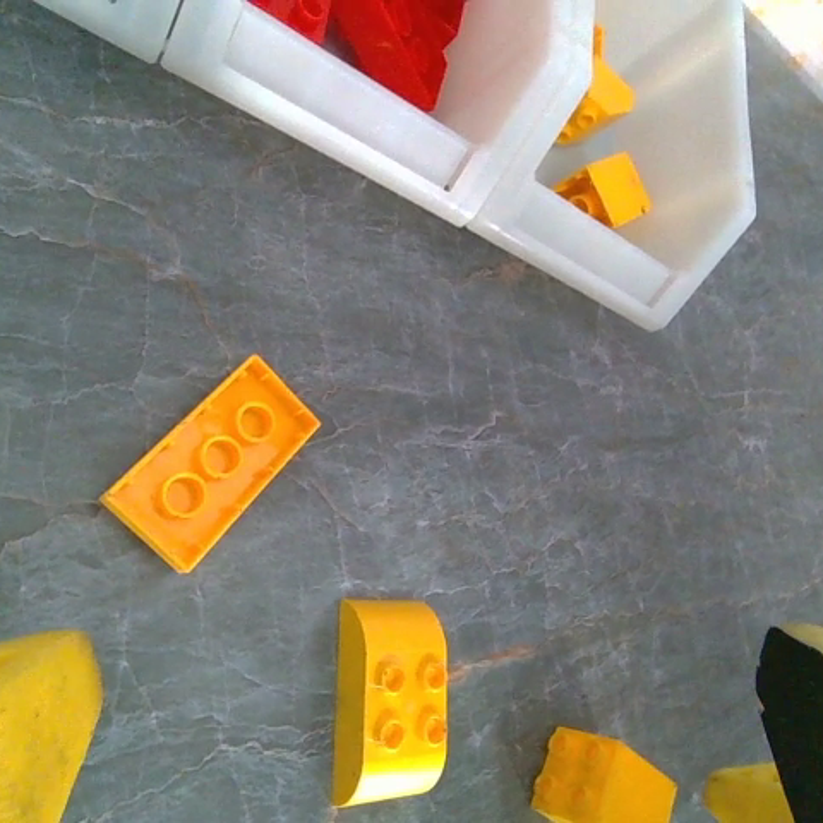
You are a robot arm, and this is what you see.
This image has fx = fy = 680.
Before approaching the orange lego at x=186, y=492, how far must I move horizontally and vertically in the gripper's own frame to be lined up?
7 cm to the left; 4 cm down.

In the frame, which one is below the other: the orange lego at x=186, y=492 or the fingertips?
The fingertips.

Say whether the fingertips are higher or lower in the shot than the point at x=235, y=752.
Higher.

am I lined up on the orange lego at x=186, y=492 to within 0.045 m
No.

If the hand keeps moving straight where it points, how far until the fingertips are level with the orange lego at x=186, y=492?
10 cm.

